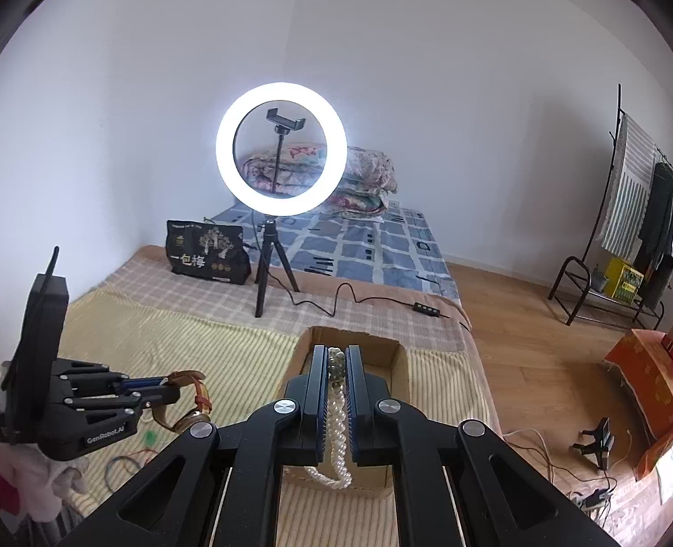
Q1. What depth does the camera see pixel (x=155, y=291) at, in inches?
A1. 22.4

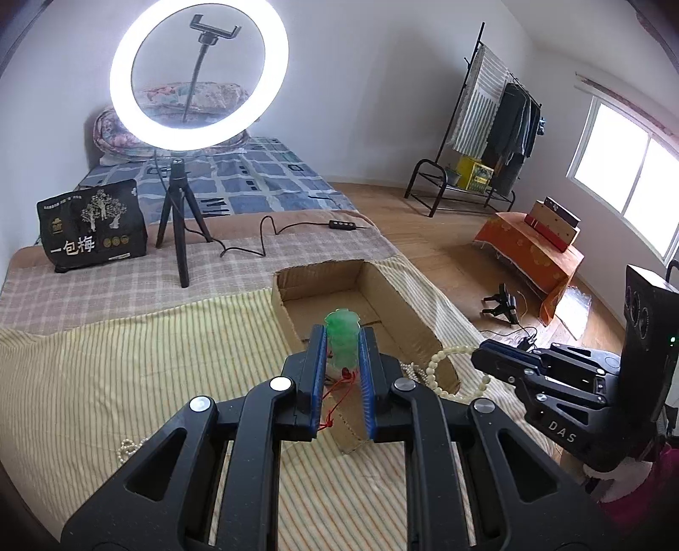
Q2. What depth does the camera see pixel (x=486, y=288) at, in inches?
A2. 49.4

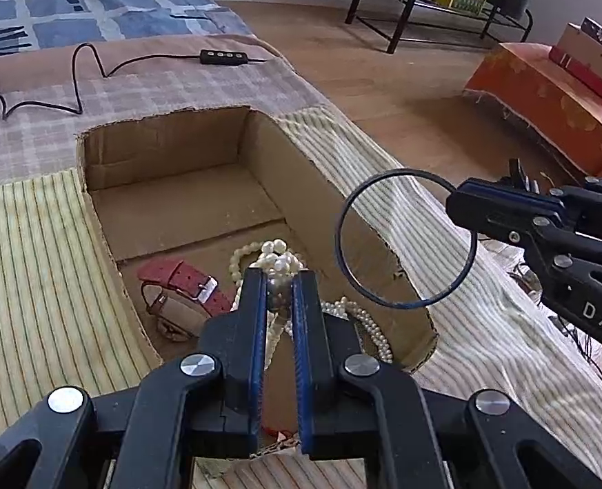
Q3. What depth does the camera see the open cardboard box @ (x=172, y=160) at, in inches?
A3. 13.9

